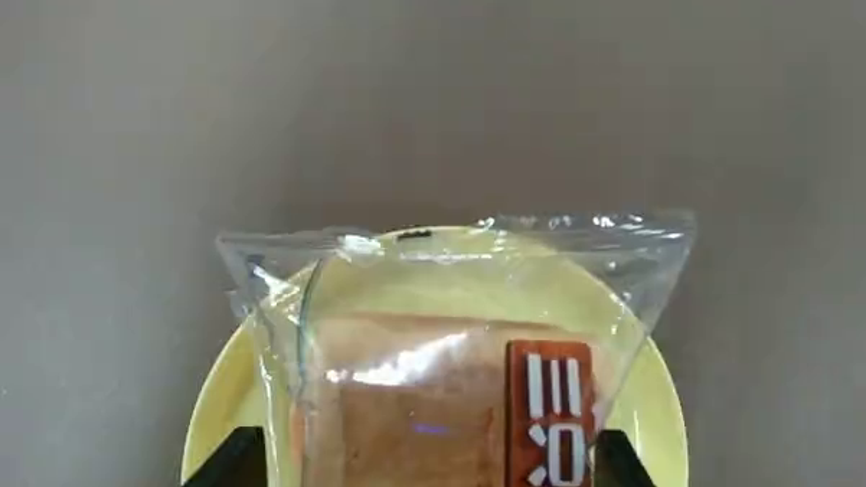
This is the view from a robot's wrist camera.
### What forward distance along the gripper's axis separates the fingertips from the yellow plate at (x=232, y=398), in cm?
about 4.4 cm

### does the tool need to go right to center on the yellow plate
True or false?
false

